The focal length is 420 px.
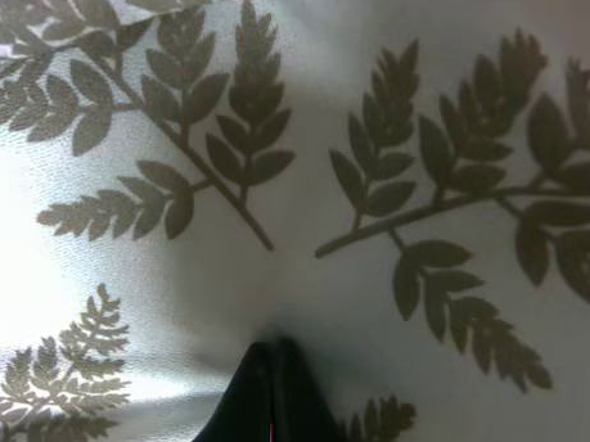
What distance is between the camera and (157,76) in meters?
0.08

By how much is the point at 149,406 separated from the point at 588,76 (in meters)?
0.11

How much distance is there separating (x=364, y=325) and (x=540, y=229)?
0.04m

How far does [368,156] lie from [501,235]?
3.0 cm

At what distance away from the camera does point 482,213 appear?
0.08m

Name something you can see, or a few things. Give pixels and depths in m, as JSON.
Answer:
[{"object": "smooth leaf-print fabric", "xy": [252, 147], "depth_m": 0.083}]

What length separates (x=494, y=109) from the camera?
8.0 centimetres

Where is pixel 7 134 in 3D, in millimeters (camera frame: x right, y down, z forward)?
(-59, -18, 82)

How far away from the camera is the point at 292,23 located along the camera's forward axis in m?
0.08

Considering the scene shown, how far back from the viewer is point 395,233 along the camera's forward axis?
83mm

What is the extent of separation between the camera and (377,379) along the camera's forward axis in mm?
87

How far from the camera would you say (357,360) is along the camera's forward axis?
0.09 m

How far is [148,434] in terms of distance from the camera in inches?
3.66

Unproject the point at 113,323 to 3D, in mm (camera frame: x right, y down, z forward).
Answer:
(-40, 22, 89)

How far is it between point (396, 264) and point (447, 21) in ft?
0.15
